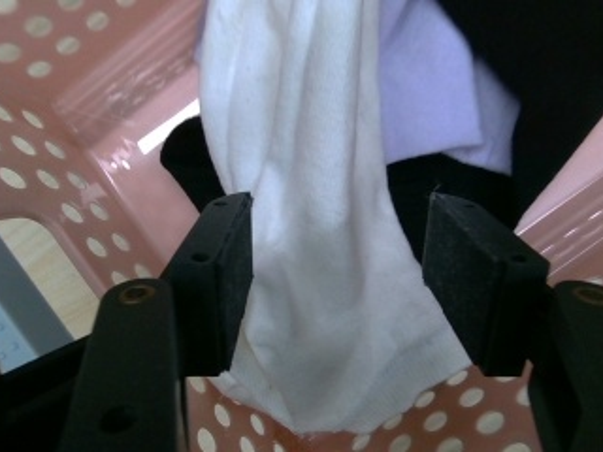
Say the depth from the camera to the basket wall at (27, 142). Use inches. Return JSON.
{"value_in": 6.0}
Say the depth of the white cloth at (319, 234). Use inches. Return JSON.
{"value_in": 5.1}
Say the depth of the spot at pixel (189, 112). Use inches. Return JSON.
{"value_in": 7.1}
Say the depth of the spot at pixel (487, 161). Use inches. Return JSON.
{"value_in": 6.3}
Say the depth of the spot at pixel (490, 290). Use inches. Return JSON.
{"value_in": 3.0}
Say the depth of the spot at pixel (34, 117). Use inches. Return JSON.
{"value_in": 6.5}
